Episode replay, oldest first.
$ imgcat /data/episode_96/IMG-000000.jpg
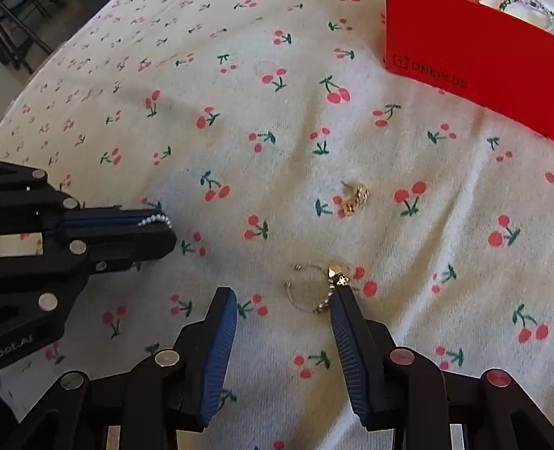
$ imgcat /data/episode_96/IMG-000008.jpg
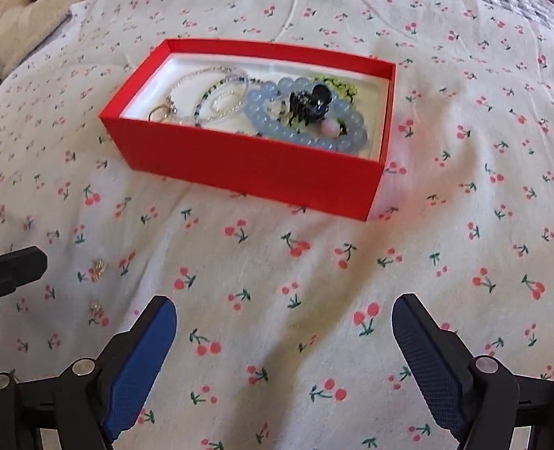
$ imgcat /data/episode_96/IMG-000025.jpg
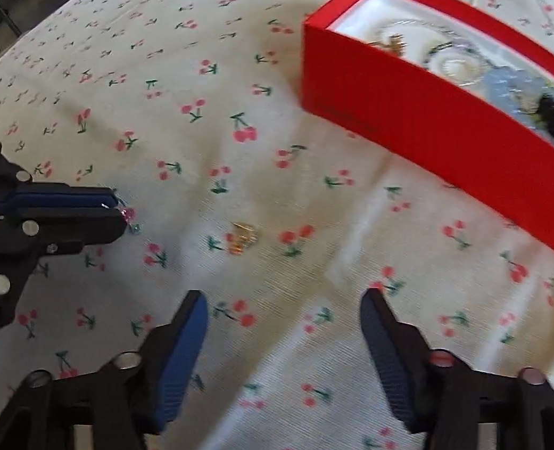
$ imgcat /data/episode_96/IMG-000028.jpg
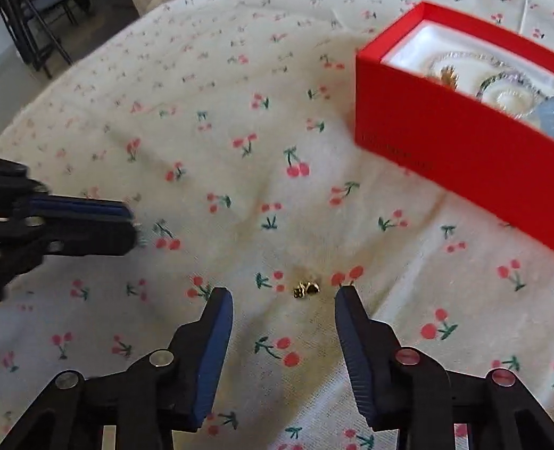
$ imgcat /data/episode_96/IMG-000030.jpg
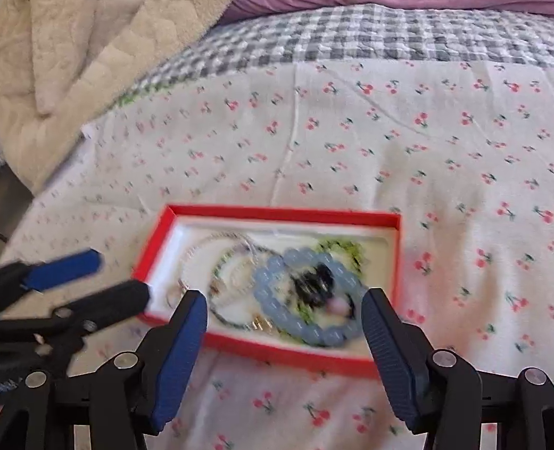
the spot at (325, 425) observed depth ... 172 mm
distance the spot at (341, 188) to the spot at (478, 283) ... 137 mm
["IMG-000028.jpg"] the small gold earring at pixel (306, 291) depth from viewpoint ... 134 mm
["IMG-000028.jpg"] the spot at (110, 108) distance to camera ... 244 mm
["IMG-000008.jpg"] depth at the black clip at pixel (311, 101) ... 179 mm
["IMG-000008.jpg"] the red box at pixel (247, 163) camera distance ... 178 mm
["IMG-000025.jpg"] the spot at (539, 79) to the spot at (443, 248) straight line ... 116 mm
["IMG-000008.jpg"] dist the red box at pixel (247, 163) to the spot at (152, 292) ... 93 mm
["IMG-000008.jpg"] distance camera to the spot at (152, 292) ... 181 mm
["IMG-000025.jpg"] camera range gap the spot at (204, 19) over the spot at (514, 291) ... 90 mm
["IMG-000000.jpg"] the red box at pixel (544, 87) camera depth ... 99 mm
